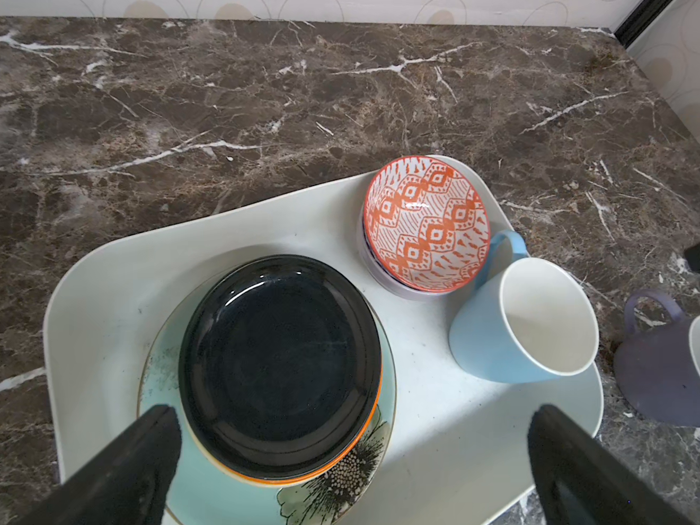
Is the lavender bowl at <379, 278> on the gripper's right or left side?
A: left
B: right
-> B: right
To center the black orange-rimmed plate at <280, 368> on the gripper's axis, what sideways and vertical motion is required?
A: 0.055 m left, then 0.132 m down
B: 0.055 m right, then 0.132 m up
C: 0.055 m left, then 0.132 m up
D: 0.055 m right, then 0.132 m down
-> A: 0.055 m left, then 0.132 m down
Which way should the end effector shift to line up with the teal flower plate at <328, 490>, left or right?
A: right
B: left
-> B: left
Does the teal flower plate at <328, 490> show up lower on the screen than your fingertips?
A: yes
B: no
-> A: yes
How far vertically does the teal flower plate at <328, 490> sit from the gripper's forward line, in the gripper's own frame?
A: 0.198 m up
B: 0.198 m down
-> B: 0.198 m down
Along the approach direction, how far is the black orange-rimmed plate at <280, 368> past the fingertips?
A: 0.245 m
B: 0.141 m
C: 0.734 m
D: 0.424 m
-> B: 0.141 m
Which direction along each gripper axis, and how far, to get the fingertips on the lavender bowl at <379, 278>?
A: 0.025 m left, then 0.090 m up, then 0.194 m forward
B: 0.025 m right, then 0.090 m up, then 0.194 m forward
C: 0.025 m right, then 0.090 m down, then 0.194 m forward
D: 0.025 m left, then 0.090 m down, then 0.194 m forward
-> C: 0.025 m right, then 0.090 m down, then 0.194 m forward
